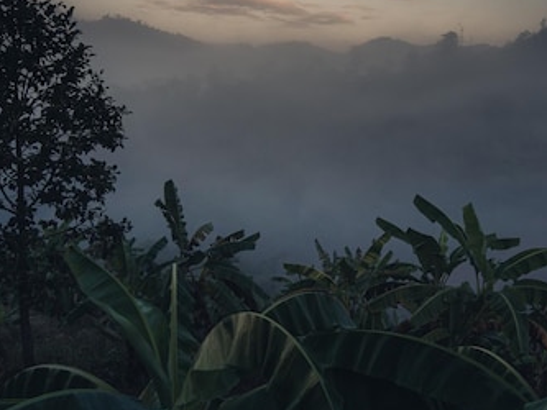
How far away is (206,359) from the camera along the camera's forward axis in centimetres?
709

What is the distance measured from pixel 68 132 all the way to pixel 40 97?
3.04ft

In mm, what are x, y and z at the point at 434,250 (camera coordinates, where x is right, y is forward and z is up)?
(3487, 12527, -983)

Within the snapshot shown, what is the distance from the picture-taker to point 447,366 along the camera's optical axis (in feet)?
20.5

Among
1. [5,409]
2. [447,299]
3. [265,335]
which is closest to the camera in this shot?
[5,409]

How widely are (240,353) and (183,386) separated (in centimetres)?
83

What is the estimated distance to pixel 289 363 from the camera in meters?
6.03

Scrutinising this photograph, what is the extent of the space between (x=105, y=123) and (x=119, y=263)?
3.11 metres

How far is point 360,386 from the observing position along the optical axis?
6968mm

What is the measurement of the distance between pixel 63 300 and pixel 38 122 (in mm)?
4390

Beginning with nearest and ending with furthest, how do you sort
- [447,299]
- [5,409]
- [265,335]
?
[5,409] < [265,335] < [447,299]

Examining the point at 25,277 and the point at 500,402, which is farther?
the point at 25,277

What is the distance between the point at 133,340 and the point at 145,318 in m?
0.36

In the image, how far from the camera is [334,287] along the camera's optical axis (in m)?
14.7

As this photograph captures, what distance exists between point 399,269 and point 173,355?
8621mm

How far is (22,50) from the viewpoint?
13.0 metres

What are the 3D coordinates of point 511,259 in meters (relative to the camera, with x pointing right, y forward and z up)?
(4.70, 11.27, -1.10)

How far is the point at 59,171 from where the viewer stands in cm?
1329

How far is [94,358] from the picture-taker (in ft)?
56.4

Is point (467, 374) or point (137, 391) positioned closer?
point (467, 374)

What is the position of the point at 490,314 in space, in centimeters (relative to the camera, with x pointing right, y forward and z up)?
(468, 1240, -237)

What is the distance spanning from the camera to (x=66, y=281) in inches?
538

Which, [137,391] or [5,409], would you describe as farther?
[137,391]
